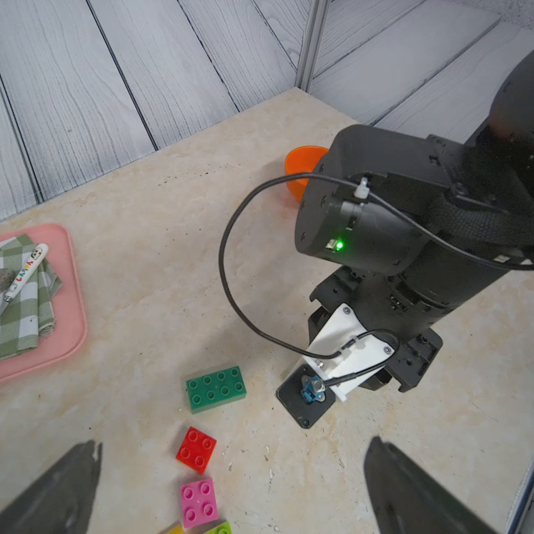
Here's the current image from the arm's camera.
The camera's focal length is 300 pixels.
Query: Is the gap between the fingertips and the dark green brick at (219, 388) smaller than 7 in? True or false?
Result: false
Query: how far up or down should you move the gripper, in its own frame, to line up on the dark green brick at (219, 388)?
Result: down 6.3 in
